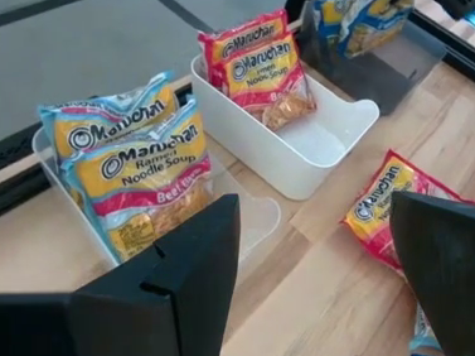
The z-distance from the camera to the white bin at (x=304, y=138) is 53 centimeters.
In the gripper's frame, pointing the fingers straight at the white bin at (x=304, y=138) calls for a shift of 2 centimeters right and 12 centimeters down.
